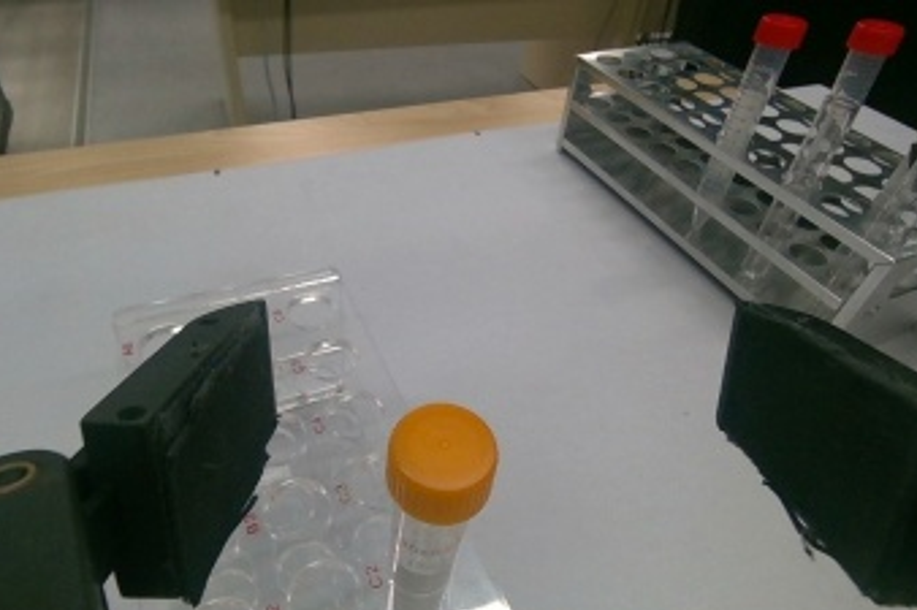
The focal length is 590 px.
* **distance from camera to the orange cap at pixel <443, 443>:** 11.1 centimetres
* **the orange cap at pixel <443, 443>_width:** 1.9 centimetres
